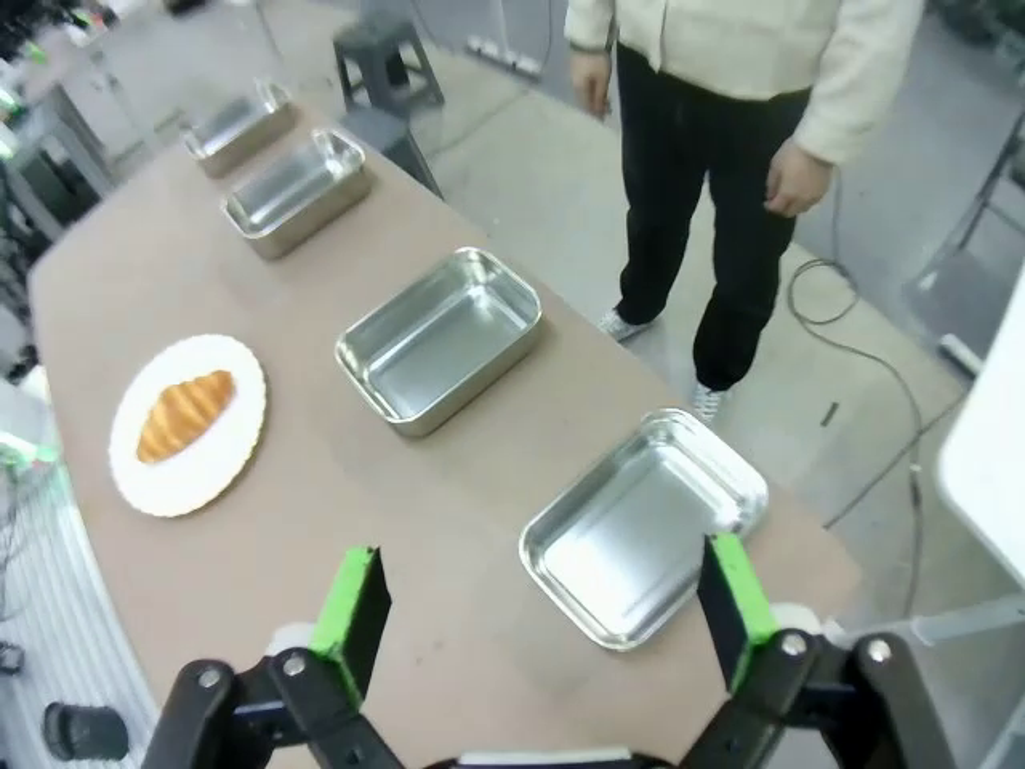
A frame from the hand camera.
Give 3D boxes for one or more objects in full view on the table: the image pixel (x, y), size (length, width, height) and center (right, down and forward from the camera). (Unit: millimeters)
1. silver metal tray: [619, 551], [185, 130, 47], [109, 118, 459] mm
2. silver metal tray: [422, 356], [188, 143, 55], [-64, -42, 563] mm

